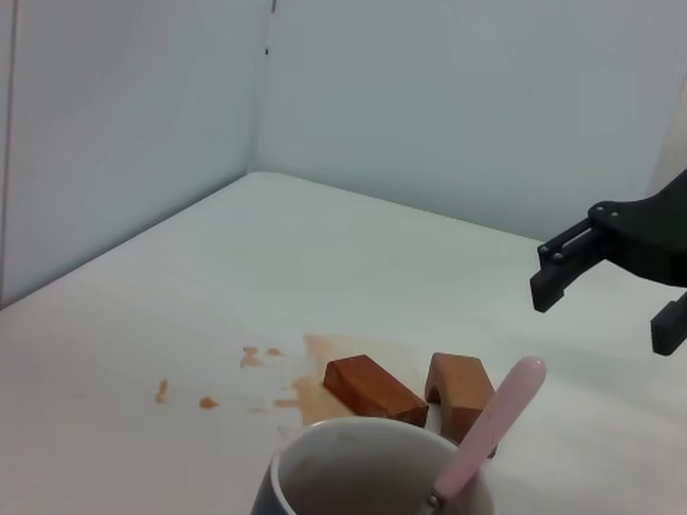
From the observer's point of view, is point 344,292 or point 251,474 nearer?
point 251,474

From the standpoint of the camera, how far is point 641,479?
0.49 m

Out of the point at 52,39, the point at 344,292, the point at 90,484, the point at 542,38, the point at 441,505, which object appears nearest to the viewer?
the point at 441,505

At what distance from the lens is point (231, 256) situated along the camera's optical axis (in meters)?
0.67

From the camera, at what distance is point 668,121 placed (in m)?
0.81

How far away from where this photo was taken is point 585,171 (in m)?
0.84

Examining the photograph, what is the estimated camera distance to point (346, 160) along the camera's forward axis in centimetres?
87.7

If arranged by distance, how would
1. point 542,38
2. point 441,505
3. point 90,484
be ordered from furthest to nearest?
point 542,38
point 90,484
point 441,505

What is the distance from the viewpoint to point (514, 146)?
84.1 cm

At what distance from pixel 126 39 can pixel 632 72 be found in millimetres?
461

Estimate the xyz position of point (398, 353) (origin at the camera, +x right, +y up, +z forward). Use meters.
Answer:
(0.036, -0.063, 0.574)

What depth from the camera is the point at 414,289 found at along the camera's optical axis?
0.68 meters

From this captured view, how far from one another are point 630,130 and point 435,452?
0.58 m

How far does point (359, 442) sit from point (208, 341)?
235 millimetres

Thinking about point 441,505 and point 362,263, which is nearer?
point 441,505

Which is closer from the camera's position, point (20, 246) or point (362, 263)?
point (20, 246)

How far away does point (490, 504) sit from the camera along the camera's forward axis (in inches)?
11.73

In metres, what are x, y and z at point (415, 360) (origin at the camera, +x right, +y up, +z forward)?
(0.047, -0.067, 0.570)

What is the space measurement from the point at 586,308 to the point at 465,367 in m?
0.23

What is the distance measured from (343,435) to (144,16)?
386 mm

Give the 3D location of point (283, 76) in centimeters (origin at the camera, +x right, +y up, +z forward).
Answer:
(-5.9, 17.8, 85.8)

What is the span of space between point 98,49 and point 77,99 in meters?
0.04

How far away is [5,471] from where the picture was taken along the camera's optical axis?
40.3 centimetres
